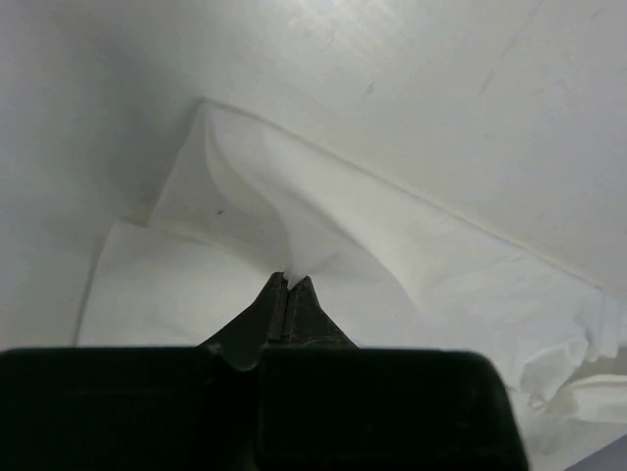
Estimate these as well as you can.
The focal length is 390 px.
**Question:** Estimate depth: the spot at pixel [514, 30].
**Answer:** 18.6 cm

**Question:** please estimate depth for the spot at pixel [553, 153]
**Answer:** 23.7 cm

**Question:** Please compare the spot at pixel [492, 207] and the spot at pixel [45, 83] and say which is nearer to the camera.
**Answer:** The spot at pixel [45, 83]

